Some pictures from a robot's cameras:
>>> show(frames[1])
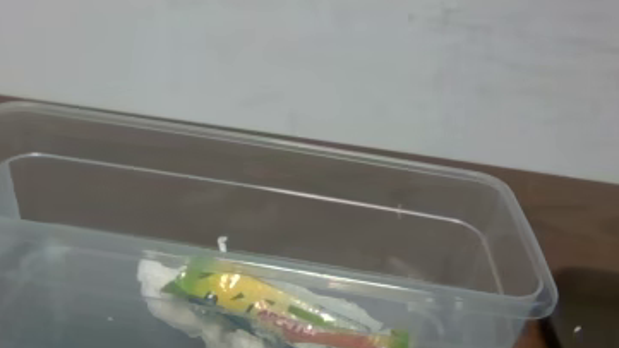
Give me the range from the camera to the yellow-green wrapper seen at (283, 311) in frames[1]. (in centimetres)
around 27.8 cm
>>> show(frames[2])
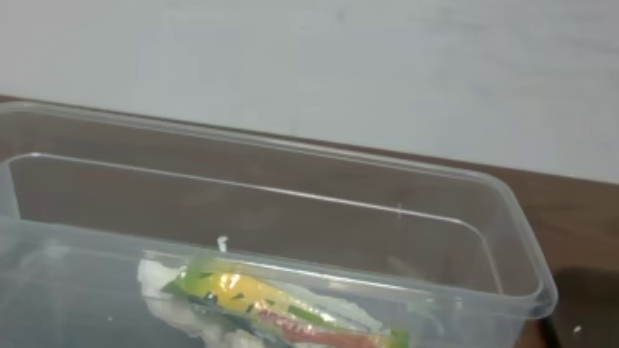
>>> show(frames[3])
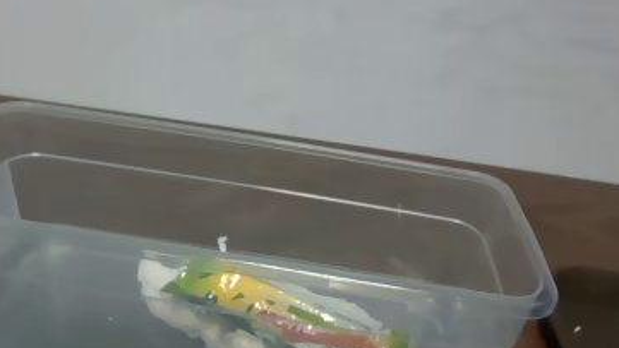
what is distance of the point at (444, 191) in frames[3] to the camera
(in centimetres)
around 35.0 cm
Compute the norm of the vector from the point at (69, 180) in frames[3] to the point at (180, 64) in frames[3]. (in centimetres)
around 26.4 cm
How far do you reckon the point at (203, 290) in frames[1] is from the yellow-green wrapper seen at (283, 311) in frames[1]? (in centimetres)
around 4.6 cm
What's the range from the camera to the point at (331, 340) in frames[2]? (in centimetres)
around 27.7 cm
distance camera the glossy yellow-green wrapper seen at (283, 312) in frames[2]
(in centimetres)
around 27.9 cm
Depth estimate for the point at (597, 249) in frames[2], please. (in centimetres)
around 48.6 cm
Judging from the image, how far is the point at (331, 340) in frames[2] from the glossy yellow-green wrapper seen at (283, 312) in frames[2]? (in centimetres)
around 2.8 cm
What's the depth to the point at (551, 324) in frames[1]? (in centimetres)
around 37.9 cm
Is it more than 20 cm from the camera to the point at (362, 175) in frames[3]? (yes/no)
yes
